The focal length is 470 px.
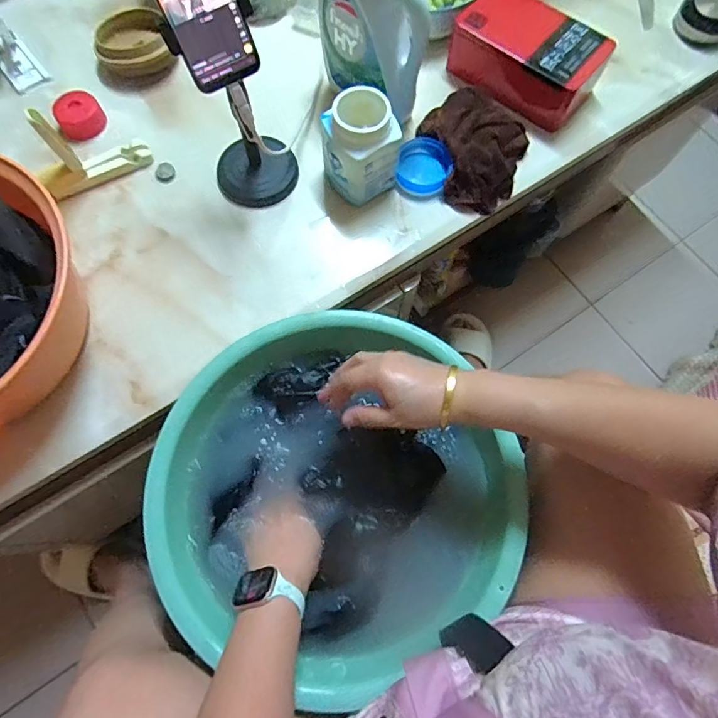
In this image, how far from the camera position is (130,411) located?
54.6 cm

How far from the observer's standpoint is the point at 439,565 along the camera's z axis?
525 millimetres

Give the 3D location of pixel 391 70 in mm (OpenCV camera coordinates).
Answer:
(42, -373, 603)

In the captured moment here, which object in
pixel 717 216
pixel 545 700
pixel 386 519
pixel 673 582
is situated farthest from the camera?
pixel 717 216

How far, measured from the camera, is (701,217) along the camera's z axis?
1373mm

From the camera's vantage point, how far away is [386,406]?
1.482ft

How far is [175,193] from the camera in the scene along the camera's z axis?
638 mm

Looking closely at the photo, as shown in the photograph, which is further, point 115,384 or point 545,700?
point 115,384

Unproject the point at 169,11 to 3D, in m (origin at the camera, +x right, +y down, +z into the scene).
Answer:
(-0.171, -0.313, 0.420)

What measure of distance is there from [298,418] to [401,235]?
280 mm

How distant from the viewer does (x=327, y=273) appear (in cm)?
60.7

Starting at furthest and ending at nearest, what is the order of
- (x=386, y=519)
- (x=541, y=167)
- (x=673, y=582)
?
(x=541, y=167), (x=386, y=519), (x=673, y=582)

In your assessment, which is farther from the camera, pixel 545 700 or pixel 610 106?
pixel 610 106

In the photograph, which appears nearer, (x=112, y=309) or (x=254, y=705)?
(x=254, y=705)

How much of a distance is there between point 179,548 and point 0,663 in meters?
0.673

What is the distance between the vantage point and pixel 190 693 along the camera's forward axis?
0.459m

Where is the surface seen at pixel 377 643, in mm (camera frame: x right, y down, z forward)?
(19, 299, 490)

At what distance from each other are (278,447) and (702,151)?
142.9 centimetres

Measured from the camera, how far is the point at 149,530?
1.595ft

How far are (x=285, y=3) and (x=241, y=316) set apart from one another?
1.755 ft

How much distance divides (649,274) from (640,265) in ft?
0.100

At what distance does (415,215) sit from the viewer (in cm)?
63.8

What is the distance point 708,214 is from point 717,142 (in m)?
0.202
